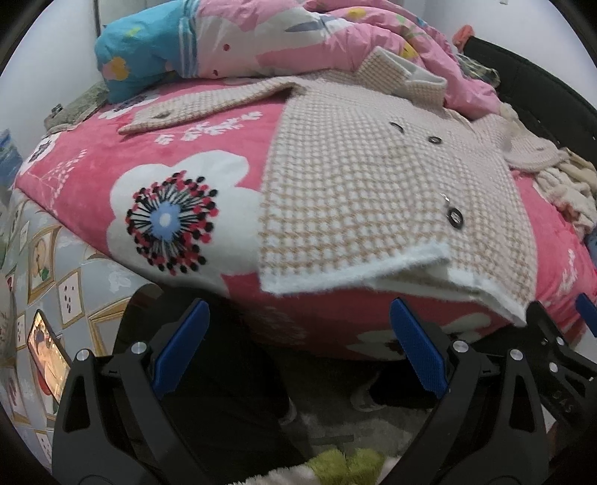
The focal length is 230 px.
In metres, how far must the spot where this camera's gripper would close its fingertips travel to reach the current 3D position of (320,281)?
0.074

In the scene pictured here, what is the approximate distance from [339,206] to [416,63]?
0.572 metres

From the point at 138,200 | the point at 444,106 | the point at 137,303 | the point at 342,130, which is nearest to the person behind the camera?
the point at 137,303

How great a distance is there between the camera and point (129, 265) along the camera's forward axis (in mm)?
251

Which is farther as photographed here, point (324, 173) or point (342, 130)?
point (342, 130)

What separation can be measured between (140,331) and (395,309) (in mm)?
235

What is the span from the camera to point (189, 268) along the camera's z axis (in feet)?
0.794

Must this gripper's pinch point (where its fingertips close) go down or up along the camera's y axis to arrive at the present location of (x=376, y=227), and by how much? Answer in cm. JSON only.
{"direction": "up", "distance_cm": 4.6}

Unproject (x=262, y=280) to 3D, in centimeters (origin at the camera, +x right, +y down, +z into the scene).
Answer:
(-3.5, 3.9, 20.9)

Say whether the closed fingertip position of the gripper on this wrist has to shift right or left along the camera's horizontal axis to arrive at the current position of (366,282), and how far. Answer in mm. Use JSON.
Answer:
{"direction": "right", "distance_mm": 61}

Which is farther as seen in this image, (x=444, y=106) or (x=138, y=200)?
(x=444, y=106)

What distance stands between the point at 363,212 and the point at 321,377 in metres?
0.568

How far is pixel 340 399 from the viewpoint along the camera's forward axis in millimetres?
547

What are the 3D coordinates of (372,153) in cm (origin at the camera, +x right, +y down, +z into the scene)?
(9.0, -10.6, 26.3)

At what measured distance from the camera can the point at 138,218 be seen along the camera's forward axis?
9.09 inches

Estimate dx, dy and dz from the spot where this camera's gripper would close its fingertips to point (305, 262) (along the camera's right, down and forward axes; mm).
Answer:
(5, -13, 75)

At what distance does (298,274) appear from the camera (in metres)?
0.205

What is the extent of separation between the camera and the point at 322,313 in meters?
0.249

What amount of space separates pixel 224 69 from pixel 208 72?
0.057 metres

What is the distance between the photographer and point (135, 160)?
278 mm

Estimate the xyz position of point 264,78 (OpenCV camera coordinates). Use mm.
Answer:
(-103, -462, 536)

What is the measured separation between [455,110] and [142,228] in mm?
794

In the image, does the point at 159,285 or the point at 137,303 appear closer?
the point at 137,303

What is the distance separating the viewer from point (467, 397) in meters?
0.040

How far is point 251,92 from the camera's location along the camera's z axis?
1.226 ft

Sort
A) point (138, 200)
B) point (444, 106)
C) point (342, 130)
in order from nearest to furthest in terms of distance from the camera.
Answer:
point (138, 200) → point (342, 130) → point (444, 106)

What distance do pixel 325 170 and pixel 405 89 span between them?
0.430m
